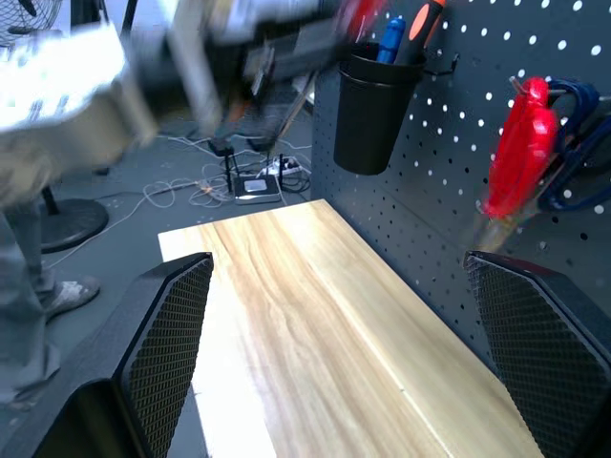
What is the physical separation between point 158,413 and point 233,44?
0.17 metres

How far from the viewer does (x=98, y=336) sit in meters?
0.07

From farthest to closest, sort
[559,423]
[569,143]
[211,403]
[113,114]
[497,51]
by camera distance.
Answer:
[211,403] > [497,51] > [569,143] > [113,114] > [559,423]

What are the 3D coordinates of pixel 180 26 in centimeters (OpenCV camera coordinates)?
(-5.3, -9.0, 16.6)

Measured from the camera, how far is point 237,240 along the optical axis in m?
0.57

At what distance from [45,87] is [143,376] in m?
0.17

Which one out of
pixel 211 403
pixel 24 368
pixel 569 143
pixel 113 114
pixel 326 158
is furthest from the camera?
pixel 24 368

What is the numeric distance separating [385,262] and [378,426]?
23.7cm

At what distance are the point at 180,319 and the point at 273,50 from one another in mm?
168

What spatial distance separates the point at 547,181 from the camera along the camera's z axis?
26.3cm

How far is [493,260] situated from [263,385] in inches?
12.67

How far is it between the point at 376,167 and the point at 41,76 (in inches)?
11.46

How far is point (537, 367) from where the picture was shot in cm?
7.4

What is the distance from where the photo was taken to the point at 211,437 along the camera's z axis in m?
0.33

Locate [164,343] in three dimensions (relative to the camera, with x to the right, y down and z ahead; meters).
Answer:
(-0.026, 0.022, 0.072)

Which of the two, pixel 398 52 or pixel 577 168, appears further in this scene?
pixel 398 52

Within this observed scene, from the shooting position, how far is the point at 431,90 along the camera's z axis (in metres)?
0.38

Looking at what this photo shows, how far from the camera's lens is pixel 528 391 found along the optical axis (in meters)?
0.08

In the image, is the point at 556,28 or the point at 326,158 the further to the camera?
the point at 326,158

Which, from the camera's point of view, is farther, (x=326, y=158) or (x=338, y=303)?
(x=326, y=158)

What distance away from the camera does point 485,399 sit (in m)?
0.36

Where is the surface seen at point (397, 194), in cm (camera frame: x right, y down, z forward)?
(12.3, -4.4, 47.6)

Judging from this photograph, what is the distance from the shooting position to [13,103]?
167 millimetres
